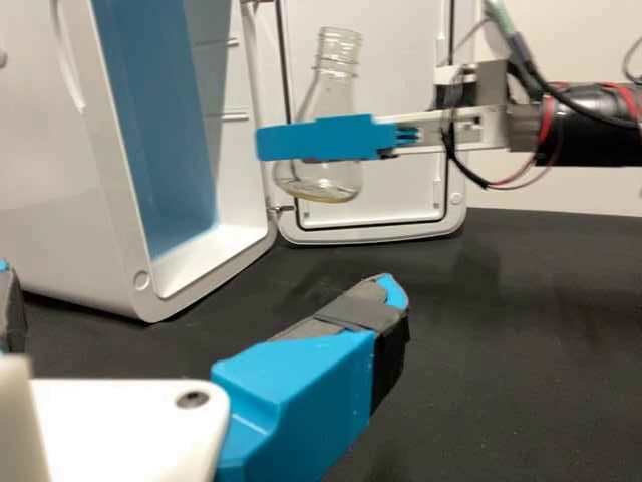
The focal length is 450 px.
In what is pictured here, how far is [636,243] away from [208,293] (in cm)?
54.7

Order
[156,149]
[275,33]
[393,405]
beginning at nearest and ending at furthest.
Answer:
1. [393,405]
2. [275,33]
3. [156,149]

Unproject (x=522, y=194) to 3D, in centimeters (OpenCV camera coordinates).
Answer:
(32.5, -7.7, 72.4)

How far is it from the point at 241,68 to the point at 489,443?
19.75 inches

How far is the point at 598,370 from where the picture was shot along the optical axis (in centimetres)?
36.2

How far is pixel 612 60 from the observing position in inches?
24.70

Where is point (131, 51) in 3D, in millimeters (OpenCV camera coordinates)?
(-266, -271, 646)

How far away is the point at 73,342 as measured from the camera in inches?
17.78

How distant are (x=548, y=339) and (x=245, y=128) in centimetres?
43.7

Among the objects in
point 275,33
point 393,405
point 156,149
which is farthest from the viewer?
point 156,149

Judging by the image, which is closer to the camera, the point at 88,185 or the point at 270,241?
the point at 88,185

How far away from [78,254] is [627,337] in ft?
1.664

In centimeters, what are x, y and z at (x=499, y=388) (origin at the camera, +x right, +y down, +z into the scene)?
(13.9, 11.2, 35.0)

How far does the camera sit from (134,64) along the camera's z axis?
65.1cm

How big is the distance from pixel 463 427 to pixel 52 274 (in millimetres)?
418

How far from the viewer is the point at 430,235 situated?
0.644 meters

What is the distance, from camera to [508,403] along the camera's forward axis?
33.4cm

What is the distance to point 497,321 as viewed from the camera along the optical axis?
0.436m

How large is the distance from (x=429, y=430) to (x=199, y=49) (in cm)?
53.1

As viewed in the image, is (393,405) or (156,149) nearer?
(393,405)

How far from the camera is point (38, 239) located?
45.8cm

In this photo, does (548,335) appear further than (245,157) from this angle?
No

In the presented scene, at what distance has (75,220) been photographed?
41.6 cm
